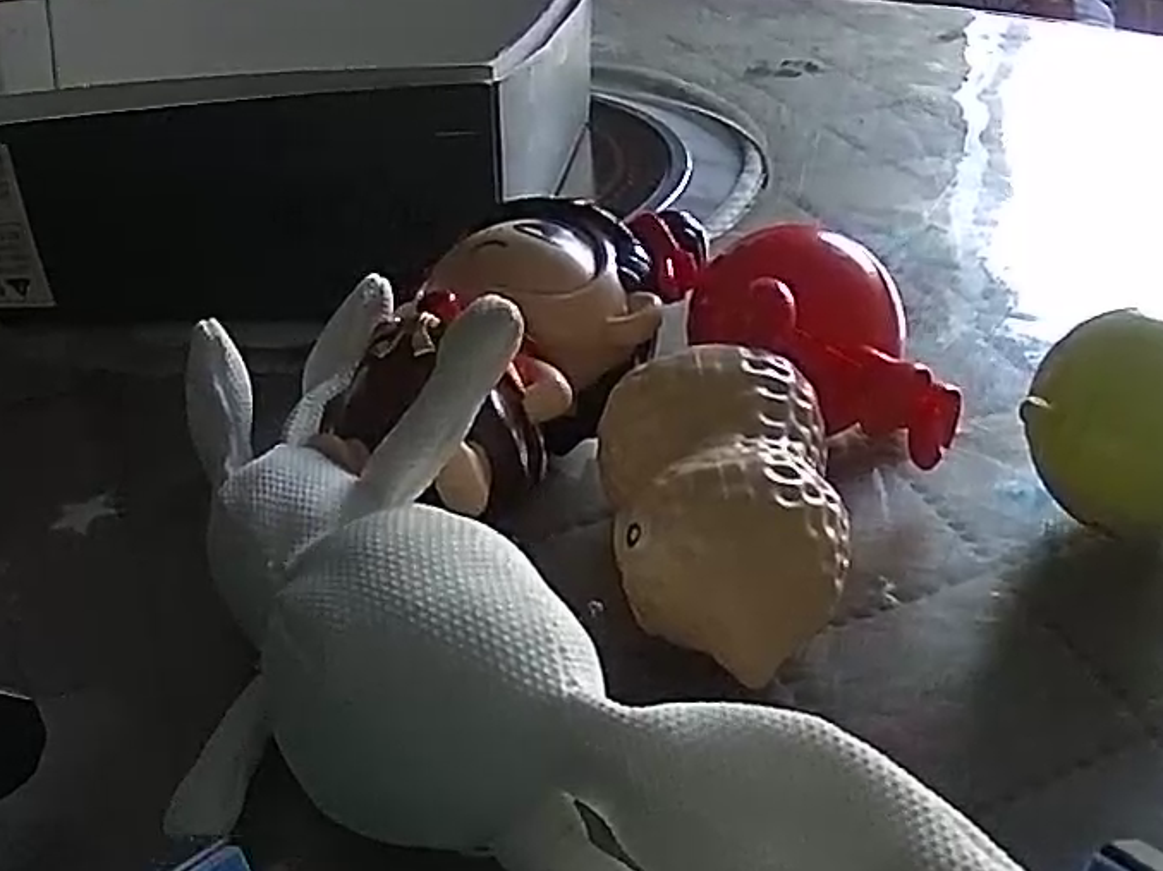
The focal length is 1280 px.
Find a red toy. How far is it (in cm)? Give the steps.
Pixel: (803, 292)
Edge pixels: (720, 254), (959, 416)
Size in the image = sqrt((959 - 720)**2 + (416 - 254)**2) = 289 px
Actual size ~ 6.2 cm
Depth = focal length * actual size / size in the image = 1280 * 6.2 / 289 = 27.5 cm
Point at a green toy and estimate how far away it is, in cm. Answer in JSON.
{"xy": [1146, 440], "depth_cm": 24.4}
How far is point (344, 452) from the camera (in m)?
0.241
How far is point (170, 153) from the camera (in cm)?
32.9
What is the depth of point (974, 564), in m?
0.272
